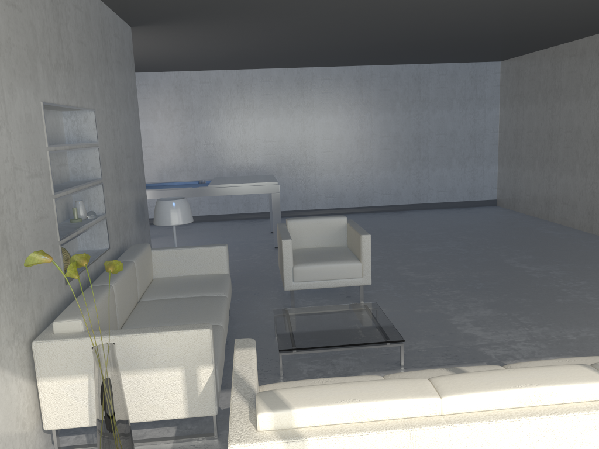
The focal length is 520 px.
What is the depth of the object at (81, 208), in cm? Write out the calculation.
Endpoints: (79, 200), (83, 219)
True size ≈ 13.7 cm
Size in the image = √((83 − 79)² + (219 − 200)²) = 19 px
Distance = focal length × true size / size in the image = 520 × 13.7 / 19 = 374.9 cm
